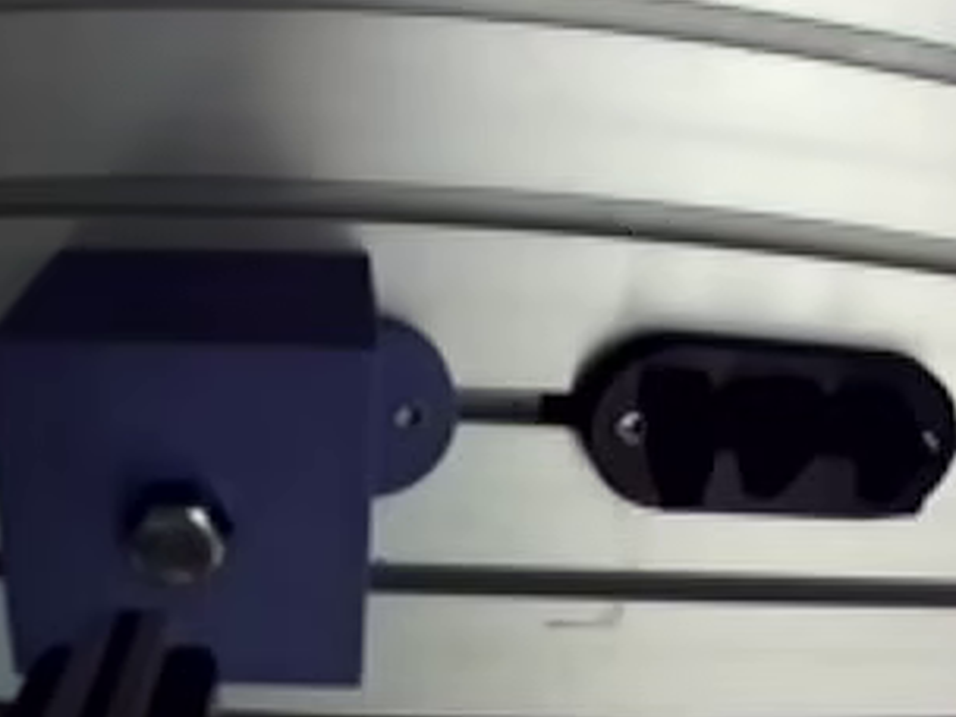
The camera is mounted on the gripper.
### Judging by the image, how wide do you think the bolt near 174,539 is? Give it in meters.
0.018 m

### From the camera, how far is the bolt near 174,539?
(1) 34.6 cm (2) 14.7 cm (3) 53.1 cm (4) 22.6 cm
4

